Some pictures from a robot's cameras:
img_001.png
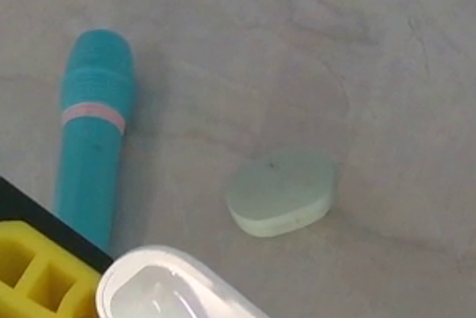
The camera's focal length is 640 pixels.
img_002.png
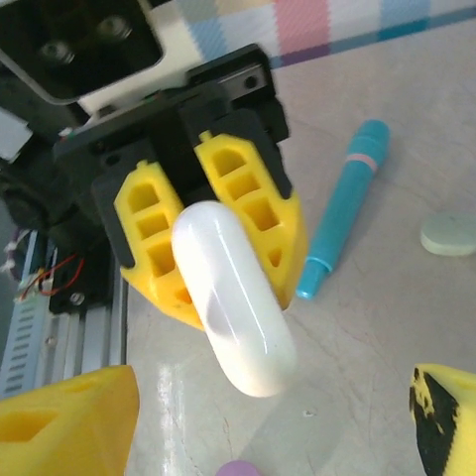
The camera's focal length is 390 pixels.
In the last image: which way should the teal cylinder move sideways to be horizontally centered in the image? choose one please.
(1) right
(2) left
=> 2
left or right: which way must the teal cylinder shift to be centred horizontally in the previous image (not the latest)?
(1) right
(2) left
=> 1
